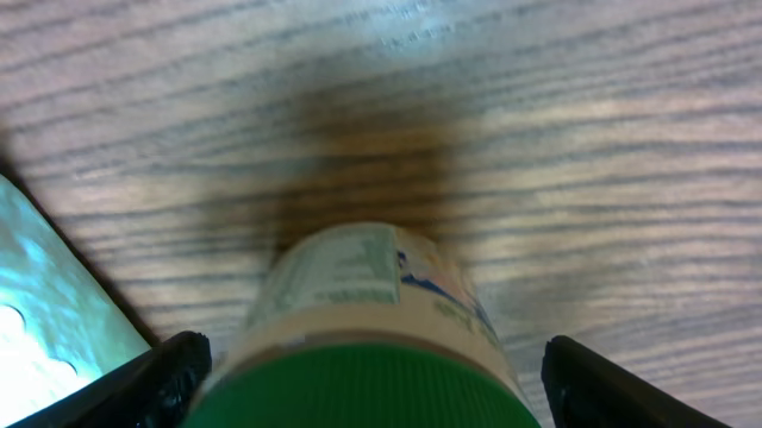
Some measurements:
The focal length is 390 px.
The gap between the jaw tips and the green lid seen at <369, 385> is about 4.4 cm.
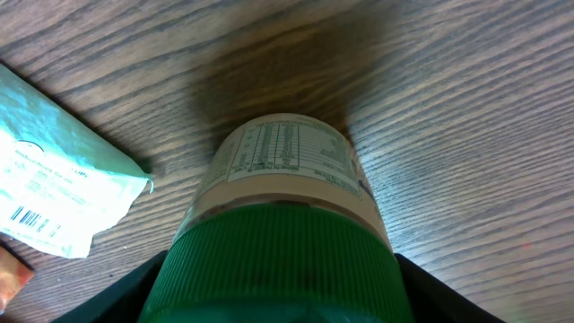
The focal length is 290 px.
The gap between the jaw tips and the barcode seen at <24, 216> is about 12.3 cm.
